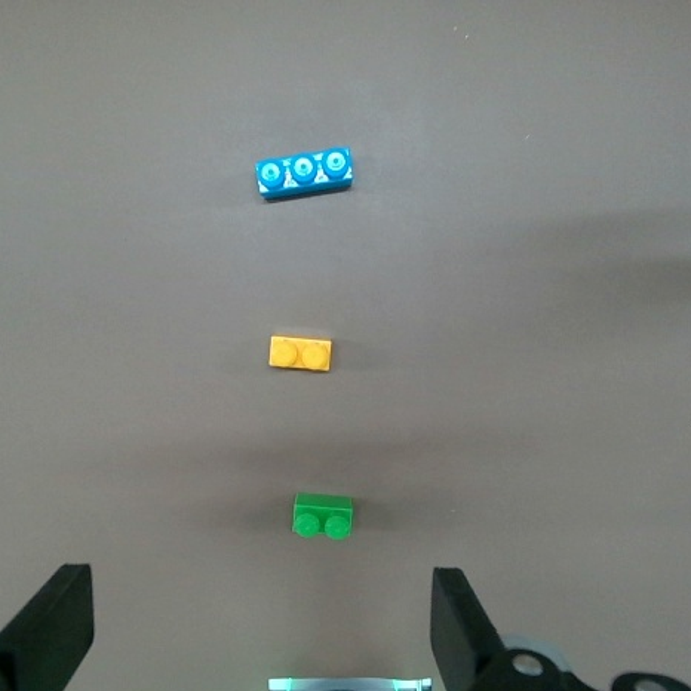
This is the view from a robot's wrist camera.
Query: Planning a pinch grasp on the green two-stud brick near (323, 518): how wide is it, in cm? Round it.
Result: Roughly 4 cm.
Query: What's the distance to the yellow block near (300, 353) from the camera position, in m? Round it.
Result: Looks like 0.59 m.
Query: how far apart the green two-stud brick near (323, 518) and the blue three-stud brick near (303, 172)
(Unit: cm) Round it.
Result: About 36 cm apart.
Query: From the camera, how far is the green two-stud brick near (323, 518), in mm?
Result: 618 mm from the camera.
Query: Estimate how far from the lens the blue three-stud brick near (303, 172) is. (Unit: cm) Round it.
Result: 57 cm, roughly.
